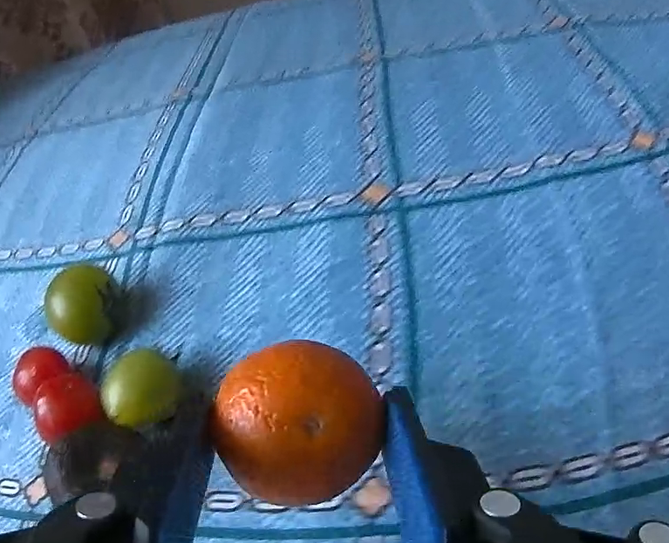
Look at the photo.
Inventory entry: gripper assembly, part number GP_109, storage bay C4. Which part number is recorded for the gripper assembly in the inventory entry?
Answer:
The recorded part number is GP_109.
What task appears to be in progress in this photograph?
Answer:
A gripper appears to be grasping an orange citrus fruit, either to pick it up or to put it down.
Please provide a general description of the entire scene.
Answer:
A gripper with dark and blue jaws holds an orange citrus fruit above a blue tablecloth patterned with chain-like lines and teal stripes. To the left lie two green and two red round items resembling small tomatoes, together with a dark, rounded item partly hidden by the gripper.
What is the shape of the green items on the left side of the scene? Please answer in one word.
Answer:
Round
Find the real distance, not the image one, between the orange at pixel [299, 424] and the dark fruit at pixel [85, 463]. Answer in a sentence.
Answer:
That's roughly 8.8 cm.
